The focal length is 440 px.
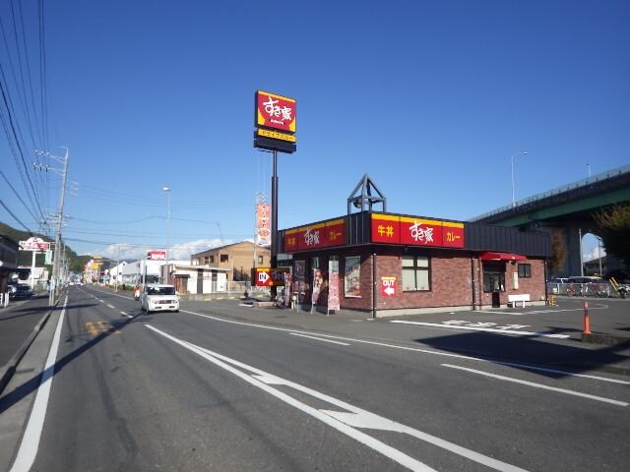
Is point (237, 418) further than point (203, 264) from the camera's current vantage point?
No

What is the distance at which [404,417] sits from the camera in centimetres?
586

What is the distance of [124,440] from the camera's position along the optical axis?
5.16 metres

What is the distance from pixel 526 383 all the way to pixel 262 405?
15.7 ft

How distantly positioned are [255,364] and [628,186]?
2021 inches

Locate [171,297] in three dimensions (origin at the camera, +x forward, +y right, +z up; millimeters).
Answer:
(25859, -8435, -3623)

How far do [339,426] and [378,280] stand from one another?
16.0m

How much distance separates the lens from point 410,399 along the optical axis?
6.71m

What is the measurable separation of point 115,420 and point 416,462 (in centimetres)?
400

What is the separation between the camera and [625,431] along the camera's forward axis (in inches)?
211

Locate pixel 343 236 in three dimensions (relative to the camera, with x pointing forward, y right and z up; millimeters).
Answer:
(22359, 1429, -25)

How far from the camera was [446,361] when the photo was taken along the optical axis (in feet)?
32.7

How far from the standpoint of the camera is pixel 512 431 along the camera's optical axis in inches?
210

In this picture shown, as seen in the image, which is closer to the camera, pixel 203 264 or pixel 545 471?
pixel 545 471

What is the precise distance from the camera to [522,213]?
66.5 meters

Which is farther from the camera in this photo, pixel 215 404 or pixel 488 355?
pixel 488 355

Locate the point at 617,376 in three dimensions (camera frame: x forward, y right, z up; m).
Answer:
(8.56, 5.90, -2.74)

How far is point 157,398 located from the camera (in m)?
6.88

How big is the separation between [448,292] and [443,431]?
63.8ft

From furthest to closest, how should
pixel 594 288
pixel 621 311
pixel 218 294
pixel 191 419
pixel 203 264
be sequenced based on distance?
pixel 203 264 → pixel 218 294 → pixel 594 288 → pixel 621 311 → pixel 191 419

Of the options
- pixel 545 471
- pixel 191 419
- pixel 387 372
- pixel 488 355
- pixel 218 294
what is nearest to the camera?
pixel 545 471

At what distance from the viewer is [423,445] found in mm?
4844

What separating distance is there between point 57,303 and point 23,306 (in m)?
4.12
